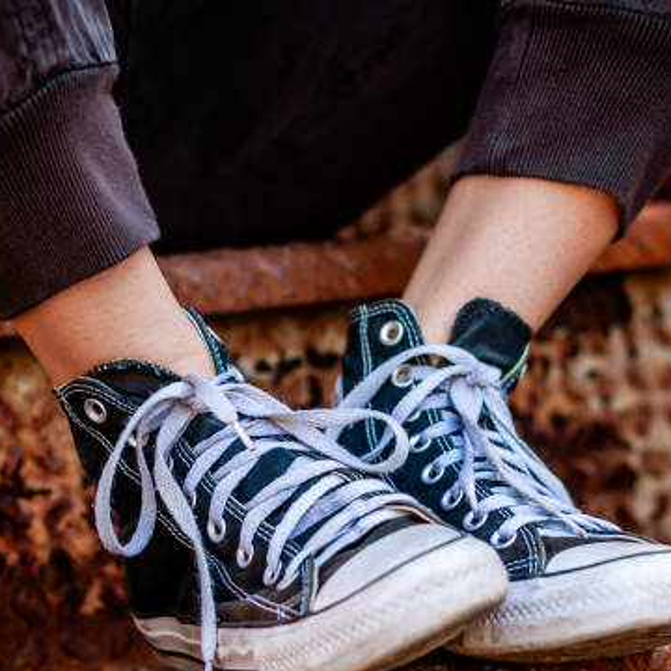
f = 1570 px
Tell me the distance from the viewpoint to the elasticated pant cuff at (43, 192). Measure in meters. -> approx. 0.671 meters
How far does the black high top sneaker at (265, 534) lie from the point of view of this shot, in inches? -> approx. 27.2 inches
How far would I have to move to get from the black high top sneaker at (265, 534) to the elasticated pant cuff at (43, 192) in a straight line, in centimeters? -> approx. 17.6 centimeters
